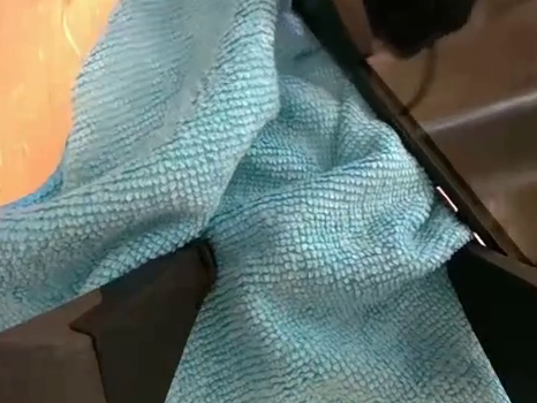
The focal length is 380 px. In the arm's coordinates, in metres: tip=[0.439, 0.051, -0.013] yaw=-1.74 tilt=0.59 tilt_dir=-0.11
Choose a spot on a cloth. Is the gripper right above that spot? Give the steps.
Cloth: pixel (232, 150)
Spot straight below the gripper: (341, 263)
Error right in the picture ~ -0.028 m
Error up in the picture ~ 0.027 m
Picture right, in the arm's axes = (cos(yaw), sin(yaw)) = (cos(-1.74), sin(-1.74)) = (-0.168, -0.986)
Picture up, in the arm's axes = (-sin(yaw), cos(yaw)) = (0.986, -0.168)
Move = error right * picture right + error up * picture up = -0.028 * (-0.168, -0.986) + 0.027 * (0.986, -0.168) = (0.031, 0.023) m
Target = tip + move = (0.439, 0.051) + (0.031, 0.023) = (0.470, 0.074) m
Length of the move = sqrt(0.031**2 + 0.023**2) = 0.039 m
Lined up (within 0.02 m)? 0.039 >= 0.02, so no
